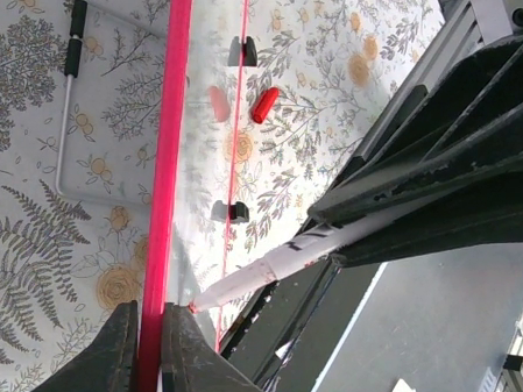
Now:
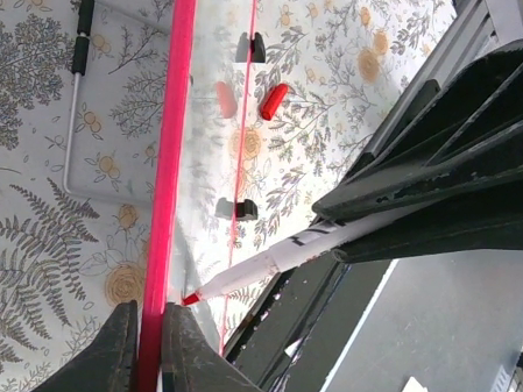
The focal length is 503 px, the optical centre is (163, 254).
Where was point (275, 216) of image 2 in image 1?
[266, 219]
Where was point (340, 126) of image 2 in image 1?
[331, 130]
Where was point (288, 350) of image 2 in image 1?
[278, 352]
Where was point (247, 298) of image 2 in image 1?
[239, 300]
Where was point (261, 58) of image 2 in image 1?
[253, 62]
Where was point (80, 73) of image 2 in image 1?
[73, 75]
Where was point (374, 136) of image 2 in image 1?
[364, 140]
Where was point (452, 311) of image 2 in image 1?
[440, 313]
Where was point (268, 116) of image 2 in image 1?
[259, 120]
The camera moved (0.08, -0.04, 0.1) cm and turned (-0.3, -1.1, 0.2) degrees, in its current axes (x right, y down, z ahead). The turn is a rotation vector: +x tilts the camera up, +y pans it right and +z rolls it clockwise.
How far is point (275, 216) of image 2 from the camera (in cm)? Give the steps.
Match in image 1: (266, 219)
Lens distortion: small
Corrected for the turn = (266, 219) rotated by (0.3, 1.1, -0.2) degrees = (276, 216)
Disparity in x = 276 − 275 = 1 px, too small to triangulate
Estimated depth ≈ 49.8 cm
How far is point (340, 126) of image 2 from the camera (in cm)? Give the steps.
Match in image 1: (331, 130)
Lens distortion: small
Corrected for the turn = (331, 130) rotated by (0.3, 1.1, -0.2) degrees = (342, 126)
Disparity in x = 342 − 340 = 2 px, too small to triangulate
Estimated depth ≈ 55.4 cm
